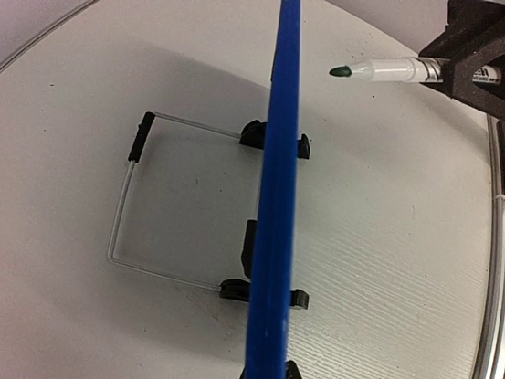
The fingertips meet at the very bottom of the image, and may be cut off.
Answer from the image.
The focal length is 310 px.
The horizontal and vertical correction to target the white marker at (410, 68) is 5 cm to the right and 9 cm up.
